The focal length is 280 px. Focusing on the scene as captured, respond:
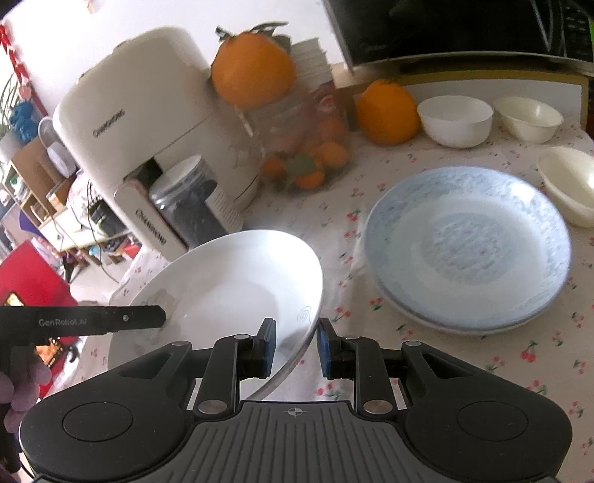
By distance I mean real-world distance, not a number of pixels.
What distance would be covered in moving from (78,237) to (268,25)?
1289mm

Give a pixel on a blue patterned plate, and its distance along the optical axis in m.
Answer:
(469, 241), 0.217 m

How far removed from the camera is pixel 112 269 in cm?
118.9

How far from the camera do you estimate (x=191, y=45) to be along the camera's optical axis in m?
0.31

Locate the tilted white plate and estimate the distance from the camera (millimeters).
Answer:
(235, 283), 197 millimeters

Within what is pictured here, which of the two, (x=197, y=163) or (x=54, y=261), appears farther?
(x=54, y=261)

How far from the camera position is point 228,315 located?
0.18 metres

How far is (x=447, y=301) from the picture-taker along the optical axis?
0.19 meters

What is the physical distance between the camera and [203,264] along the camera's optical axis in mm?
210

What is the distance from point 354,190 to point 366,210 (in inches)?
1.66

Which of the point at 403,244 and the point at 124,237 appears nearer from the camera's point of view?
the point at 403,244

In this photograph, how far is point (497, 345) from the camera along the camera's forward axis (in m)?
0.15

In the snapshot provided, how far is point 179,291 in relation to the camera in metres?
0.20

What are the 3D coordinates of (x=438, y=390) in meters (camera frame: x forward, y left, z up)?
(0.057, -0.036, -0.037)

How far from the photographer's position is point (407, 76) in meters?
0.39

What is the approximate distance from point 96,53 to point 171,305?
827 mm

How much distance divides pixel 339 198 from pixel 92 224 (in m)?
1.03

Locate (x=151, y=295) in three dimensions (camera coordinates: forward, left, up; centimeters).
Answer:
(19.8, 11.5, -4.1)
